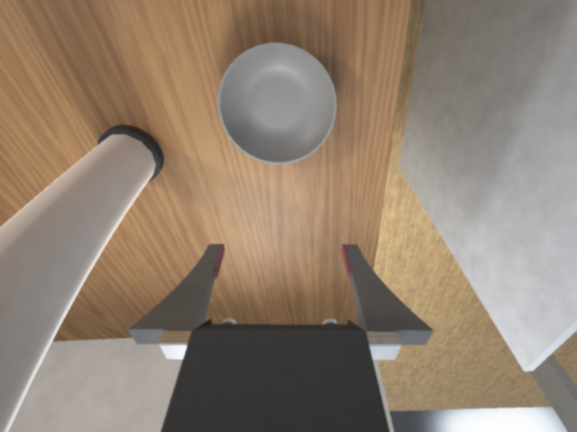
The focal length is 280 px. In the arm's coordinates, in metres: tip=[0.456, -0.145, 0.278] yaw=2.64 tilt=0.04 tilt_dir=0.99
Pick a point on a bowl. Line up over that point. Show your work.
Bowl: pixel (277, 103)
Going straight down, the gripper lands at: (287, 94)
Error right in the picture ≈ -0.015 m
Error up in the picture ≈ -0.012 m
Picture right, in the arm's axes = (cos(yaw), sin(yaw)) = (cos(2.64), sin(2.64)) = (-0.877, 0.481)
Picture up, in the arm's axes = (-sin(yaw), cos(yaw)) = (-0.481, -0.877)
Move = error right · picture right + error up · picture up = -0.015 · (-0.877, 0.481) + (-0.012) · (-0.481, -0.877) = (0.019, 0.003) m
Goal = tip + move = (0.456, -0.145) + (0.019, 0.003) = (0.475, -0.142) m
Distance to move = √(0.019² + 0.003²) = 0.019 m
Lined up before moving (within 0.02 m)? 0.019 < 0.02, so yes
